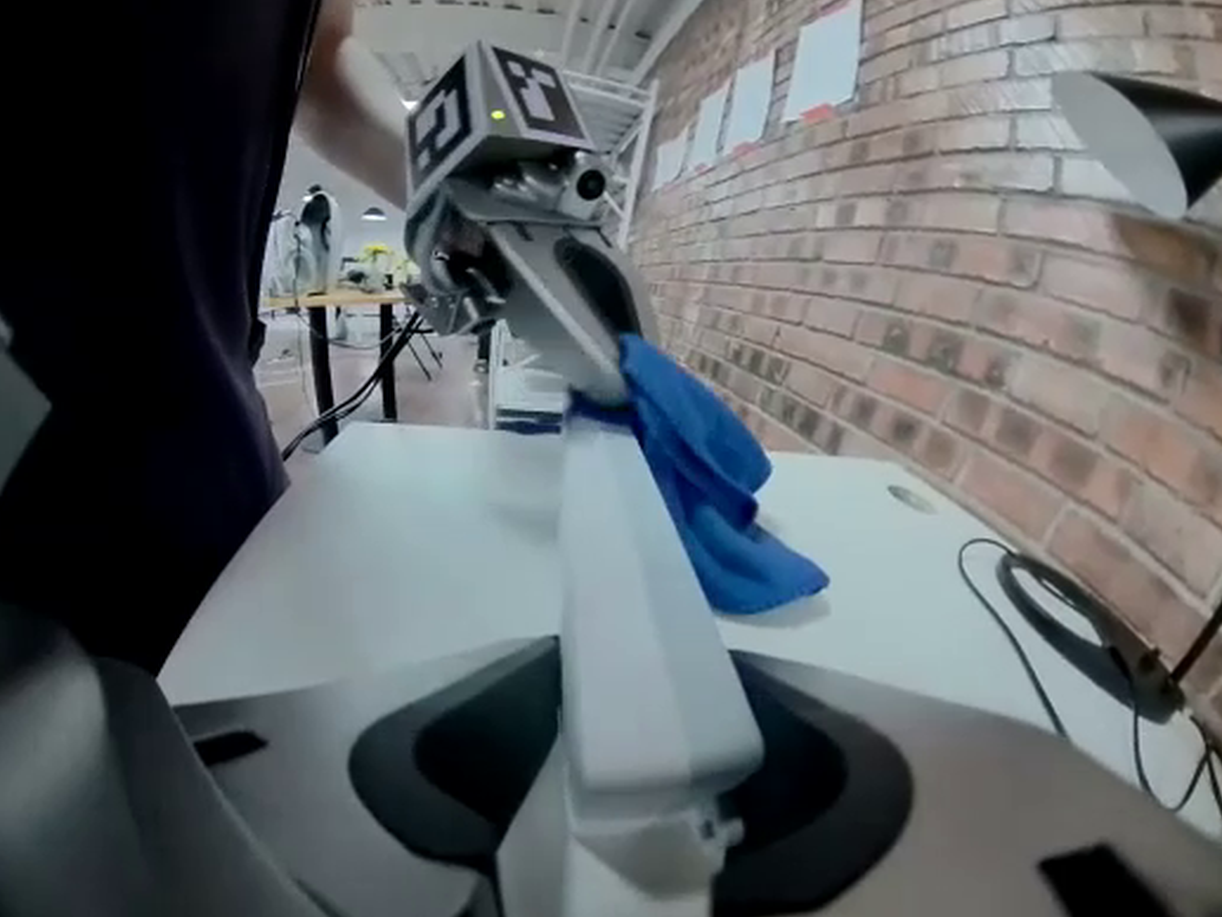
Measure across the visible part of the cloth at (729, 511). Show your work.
Real size ≈ 14.0 cm
Opposite edges: (645, 338), (777, 608)
Apparent size = √((777 - 645)² + (608 - 338)²) = 301 px
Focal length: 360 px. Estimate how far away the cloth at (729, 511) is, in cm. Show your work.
Distance from the camera = focal length · real size / apparent size = 360 · 14.0 / 301 = 16.7 cm
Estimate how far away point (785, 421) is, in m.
0.64
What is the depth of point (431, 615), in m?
0.12
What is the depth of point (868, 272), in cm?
45.7
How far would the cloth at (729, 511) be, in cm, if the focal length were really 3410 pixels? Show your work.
Distance from the camera = focal length · real size / apparent size = 3410 · 14.0 / 301 = 158.6 cm
